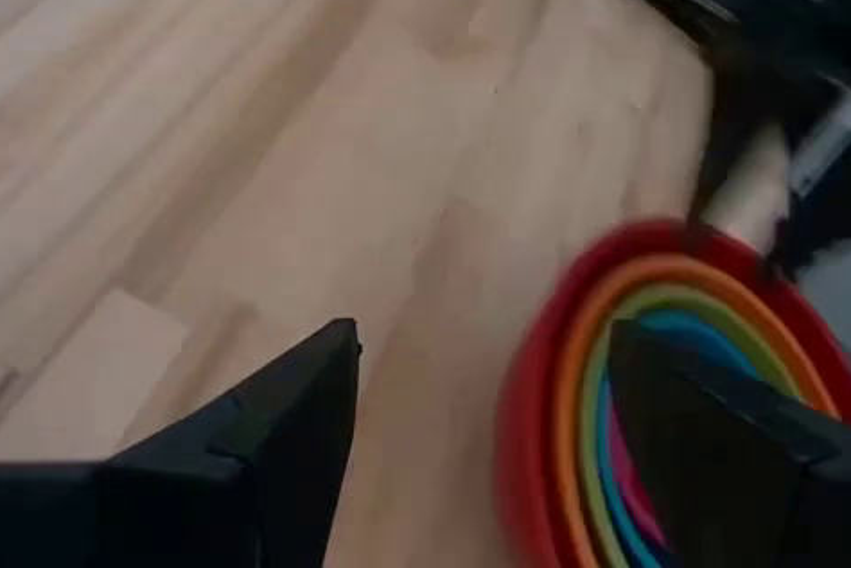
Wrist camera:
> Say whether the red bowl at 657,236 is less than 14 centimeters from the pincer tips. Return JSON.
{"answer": false}
